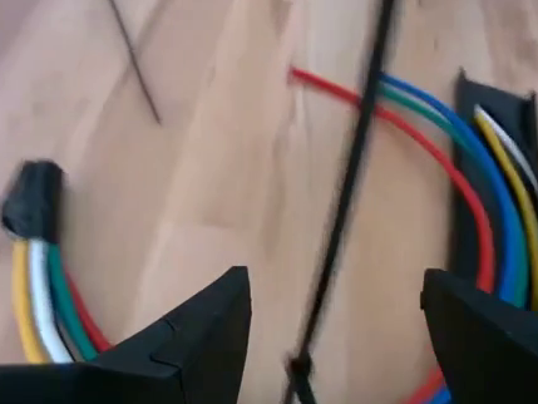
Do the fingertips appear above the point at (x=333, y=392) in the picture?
Yes.
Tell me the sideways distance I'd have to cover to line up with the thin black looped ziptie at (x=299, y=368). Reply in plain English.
1.3 cm to the left to line up with the thin black looped ziptie at (x=299, y=368).
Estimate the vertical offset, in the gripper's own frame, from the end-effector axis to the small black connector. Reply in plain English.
A correction of 0.8 cm up.
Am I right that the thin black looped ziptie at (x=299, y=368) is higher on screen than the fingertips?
No.
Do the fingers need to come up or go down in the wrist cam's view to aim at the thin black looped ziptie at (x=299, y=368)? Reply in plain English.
Down.
